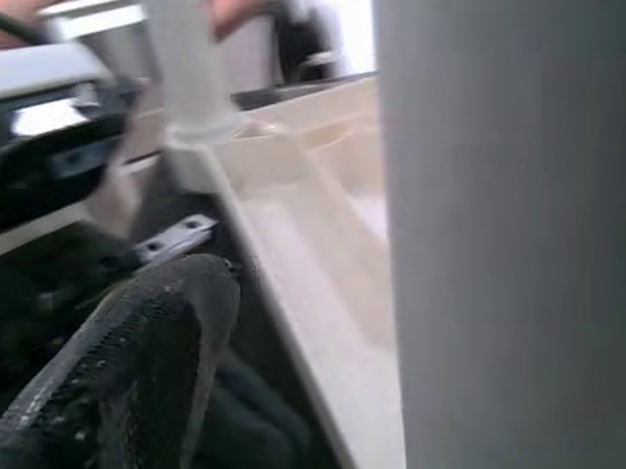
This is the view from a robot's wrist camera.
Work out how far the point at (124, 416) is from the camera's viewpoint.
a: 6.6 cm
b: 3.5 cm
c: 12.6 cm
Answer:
a
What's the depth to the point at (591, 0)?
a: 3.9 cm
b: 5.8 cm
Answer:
a
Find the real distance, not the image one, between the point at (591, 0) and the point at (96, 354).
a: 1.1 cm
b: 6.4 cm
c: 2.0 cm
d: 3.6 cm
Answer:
b
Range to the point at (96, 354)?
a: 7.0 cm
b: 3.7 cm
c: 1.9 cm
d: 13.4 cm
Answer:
a
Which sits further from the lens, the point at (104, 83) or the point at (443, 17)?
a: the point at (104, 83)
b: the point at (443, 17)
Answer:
a
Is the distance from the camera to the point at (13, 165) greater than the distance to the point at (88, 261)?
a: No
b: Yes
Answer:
a
